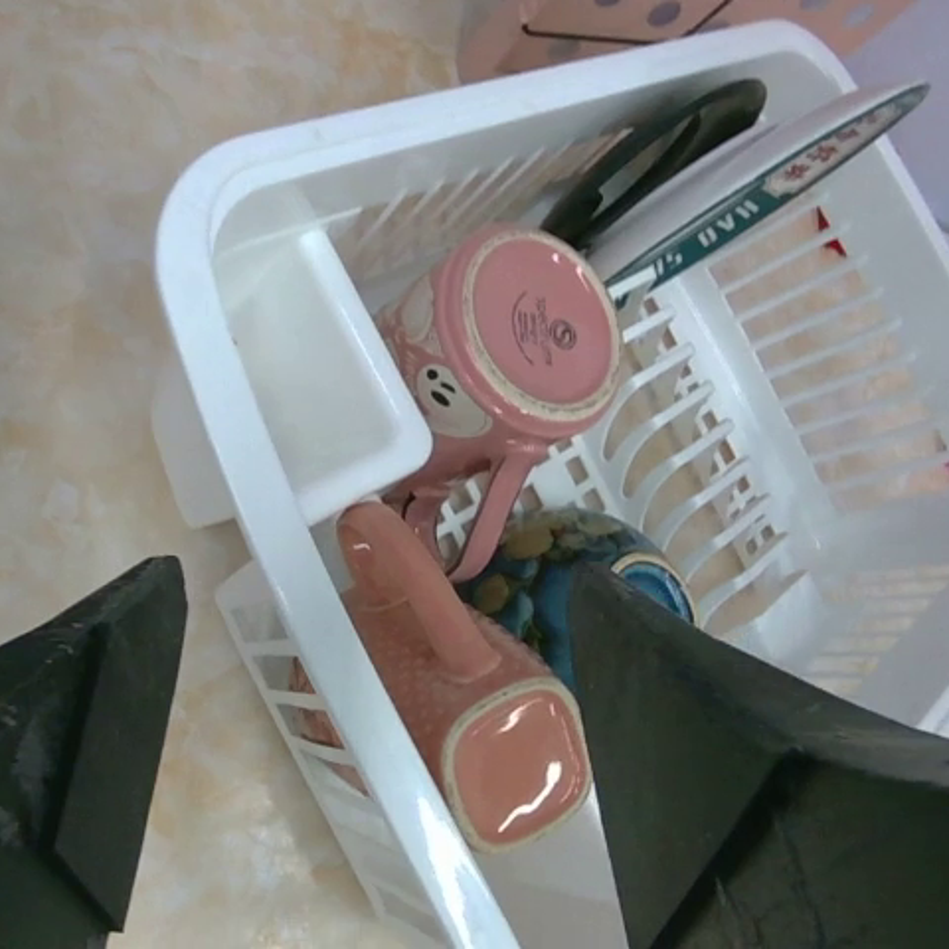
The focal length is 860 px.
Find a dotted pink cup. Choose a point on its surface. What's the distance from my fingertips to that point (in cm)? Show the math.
Where the fingertips would meet: at (369, 586), depth ≈ 14.9 cm
Dotted pink cup: at (499, 331), depth ≈ 31.1 cm
Forward = object depth - fingertip depth = 31.1 - 14.9 = 16.2 cm
Right of the fingertips ≈ 4.7 cm
Down from the fingertips ≈ -7.1 cm
Straight-line distance = √(forward² + right² + down²) = √(16.2² + 4.7² + (-7.1)²) = 18.3 cm
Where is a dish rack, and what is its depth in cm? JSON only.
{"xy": [819, 449], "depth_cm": 49.8}
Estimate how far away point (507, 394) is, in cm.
30.2
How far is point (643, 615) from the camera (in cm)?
11.4
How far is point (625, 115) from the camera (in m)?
0.376
